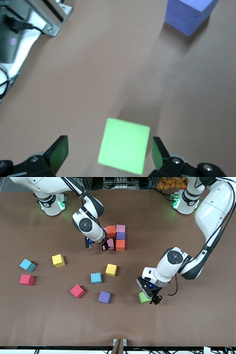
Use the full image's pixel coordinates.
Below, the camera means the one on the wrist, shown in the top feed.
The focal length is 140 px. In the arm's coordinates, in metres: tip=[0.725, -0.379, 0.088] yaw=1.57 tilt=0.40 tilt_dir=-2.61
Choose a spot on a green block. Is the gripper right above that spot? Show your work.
Green block: at (125, 144)
Spot straight below the gripper: (116, 141)
Error right in the picture ≈ 0.012 m
Error up in the picture ≈ -0.004 m
Picture right, in the arm's axes = (cos(yaw), sin(yaw)) = (cos(1.57), sin(1.57)) = (0.001, 1.000)
Picture up, in the arm's axes = (-sin(yaw), cos(yaw)) = (-1.000, 0.001)
Move = error right × picture right + error up × picture up = 0.012 × (0.001, 1.000) + (-0.004) × (-1.000, 0.001) = (0.004, 0.012) m
Goal = tip + move = (0.725, -0.379) + (0.004, 0.012) = (0.729, -0.367) m
Distance to move = √(0.004² + 0.012²) = 0.013 m
Lined up (within 0.02 m)? 0.013 < 0.02, so yes
